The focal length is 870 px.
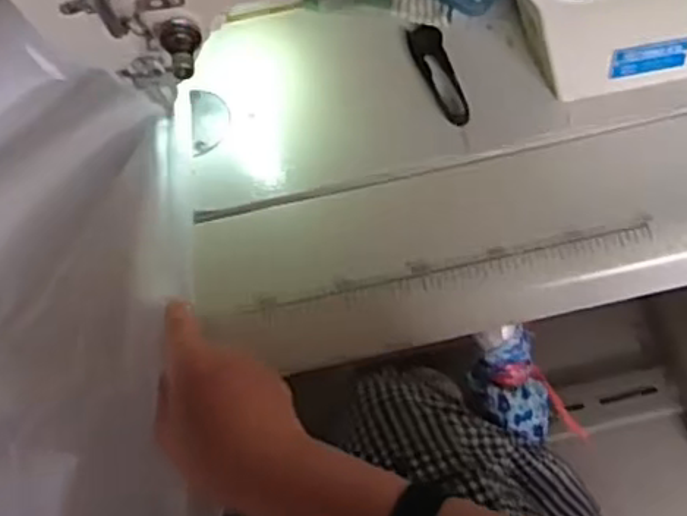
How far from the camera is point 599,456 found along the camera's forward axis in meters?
1.266

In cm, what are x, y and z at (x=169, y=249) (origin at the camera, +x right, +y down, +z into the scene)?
(-11.6, -0.5, 60.0)

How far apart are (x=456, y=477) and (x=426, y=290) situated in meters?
0.166

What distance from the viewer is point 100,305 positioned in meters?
0.561

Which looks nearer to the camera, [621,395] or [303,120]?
[303,120]

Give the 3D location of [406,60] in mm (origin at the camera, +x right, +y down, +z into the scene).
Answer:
(47, -147, 652)

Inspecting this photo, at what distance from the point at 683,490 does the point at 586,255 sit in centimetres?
80.6

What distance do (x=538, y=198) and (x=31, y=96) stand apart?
374 millimetres

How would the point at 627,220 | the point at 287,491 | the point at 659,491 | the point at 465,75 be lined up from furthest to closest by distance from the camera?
1. the point at 659,491
2. the point at 465,75
3. the point at 627,220
4. the point at 287,491

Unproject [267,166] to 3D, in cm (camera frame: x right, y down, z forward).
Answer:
(-5.4, -6.6, 63.6)

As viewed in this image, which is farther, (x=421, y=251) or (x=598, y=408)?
(x=598, y=408)

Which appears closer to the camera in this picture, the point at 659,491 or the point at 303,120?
the point at 303,120

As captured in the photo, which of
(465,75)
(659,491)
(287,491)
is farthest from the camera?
(659,491)

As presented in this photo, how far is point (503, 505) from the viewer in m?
0.649

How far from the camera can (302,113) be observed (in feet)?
2.142

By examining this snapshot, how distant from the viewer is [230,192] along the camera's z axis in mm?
628

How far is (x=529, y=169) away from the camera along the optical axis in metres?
0.579

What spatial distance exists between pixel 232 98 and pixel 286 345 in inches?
7.85

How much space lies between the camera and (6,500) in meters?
0.542

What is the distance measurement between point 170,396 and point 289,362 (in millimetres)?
117

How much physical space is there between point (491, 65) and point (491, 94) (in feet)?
0.098

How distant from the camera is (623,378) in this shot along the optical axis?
1276 mm

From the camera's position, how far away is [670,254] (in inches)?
22.02
